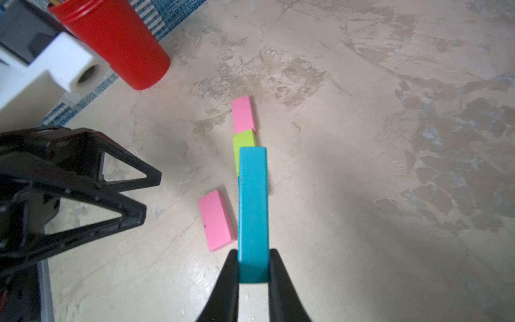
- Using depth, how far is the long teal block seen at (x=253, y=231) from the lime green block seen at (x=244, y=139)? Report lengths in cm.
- Just about 16.6 centimeters.
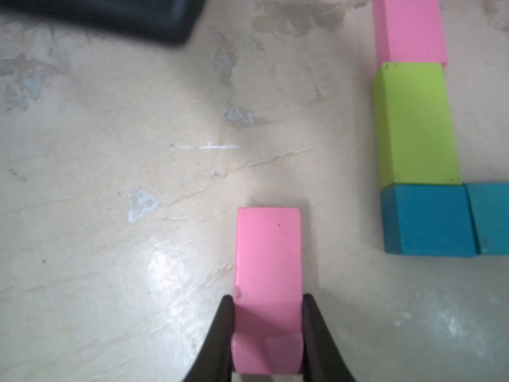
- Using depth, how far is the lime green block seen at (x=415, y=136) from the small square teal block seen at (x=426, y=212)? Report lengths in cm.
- Just about 3.4 centimeters.
